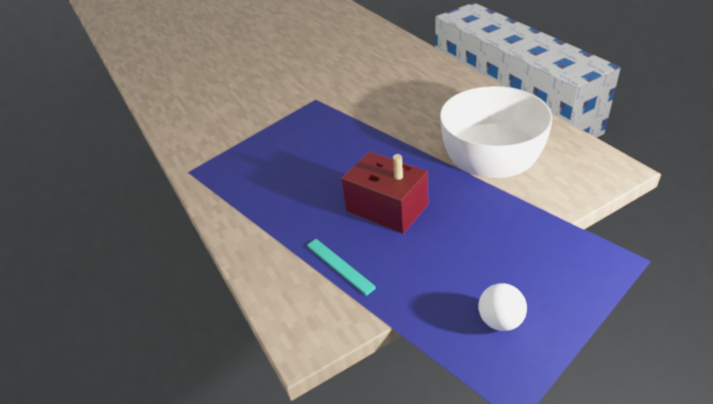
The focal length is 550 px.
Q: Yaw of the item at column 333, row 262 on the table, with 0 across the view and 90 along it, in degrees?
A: approximately 49 degrees
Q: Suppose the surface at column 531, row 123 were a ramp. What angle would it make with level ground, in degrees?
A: approximately 75 degrees
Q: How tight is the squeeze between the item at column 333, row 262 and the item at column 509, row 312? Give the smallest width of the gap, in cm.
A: approximately 14 centimeters
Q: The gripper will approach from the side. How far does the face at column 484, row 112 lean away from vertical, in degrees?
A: approximately 15 degrees
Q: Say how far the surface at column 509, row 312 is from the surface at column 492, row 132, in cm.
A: approximately 43 centimeters
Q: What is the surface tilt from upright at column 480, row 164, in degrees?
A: approximately 12 degrees
